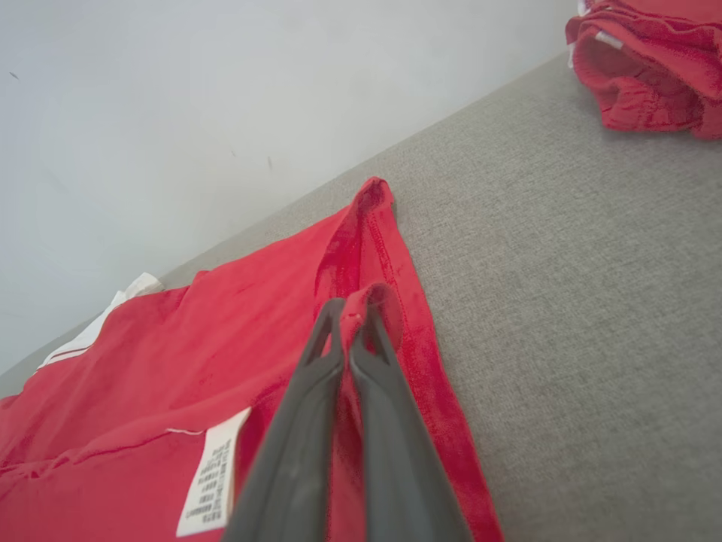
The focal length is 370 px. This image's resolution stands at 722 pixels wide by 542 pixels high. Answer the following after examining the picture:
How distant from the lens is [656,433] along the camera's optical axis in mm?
105

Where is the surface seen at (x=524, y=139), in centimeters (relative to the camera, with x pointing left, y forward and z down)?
(-10.5, 24.2, -8.4)

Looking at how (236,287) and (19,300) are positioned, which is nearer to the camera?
(236,287)

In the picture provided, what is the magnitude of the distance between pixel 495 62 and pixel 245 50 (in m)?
0.298

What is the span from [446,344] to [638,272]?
3.14 inches

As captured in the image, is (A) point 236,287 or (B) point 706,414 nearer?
(B) point 706,414

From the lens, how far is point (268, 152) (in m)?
0.512

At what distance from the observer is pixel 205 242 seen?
1.917 feet

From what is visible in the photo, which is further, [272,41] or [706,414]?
[272,41]

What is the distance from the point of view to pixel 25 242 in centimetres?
56.1

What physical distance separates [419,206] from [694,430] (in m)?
0.178

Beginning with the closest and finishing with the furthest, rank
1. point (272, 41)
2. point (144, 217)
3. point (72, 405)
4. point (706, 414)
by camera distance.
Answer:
point (706, 414), point (72, 405), point (272, 41), point (144, 217)

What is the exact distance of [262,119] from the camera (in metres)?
0.487

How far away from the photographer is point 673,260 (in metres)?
0.139

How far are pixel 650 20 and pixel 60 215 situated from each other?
688 mm

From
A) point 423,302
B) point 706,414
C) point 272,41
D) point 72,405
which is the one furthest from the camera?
point 272,41

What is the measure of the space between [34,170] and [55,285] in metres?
0.206

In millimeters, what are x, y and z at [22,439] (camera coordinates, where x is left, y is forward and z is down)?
(273, 278, 135)

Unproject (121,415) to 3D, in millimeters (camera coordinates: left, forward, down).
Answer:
(162, 240, 97)

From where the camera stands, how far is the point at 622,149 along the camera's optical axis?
0.193 m

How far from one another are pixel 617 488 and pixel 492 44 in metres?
0.491

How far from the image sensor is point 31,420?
0.946 feet

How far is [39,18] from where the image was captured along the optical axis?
0.405 meters
